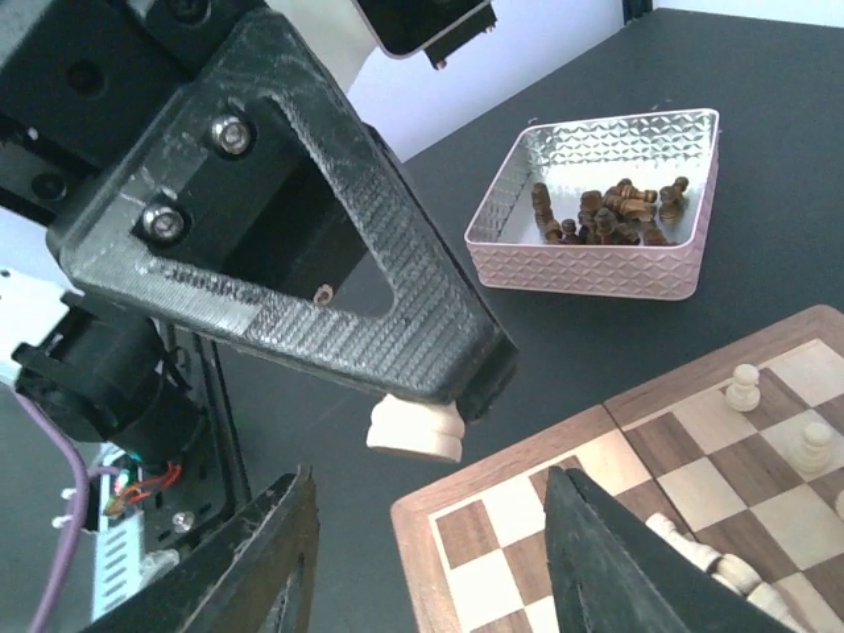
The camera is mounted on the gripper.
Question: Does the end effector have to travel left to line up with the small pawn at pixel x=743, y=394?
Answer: no

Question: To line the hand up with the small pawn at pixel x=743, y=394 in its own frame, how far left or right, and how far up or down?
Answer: right: 166 mm, down: 82 mm

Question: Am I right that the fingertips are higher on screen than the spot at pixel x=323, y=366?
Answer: no

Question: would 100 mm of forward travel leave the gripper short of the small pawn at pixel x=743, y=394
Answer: yes

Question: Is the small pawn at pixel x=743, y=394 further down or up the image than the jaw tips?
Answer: up

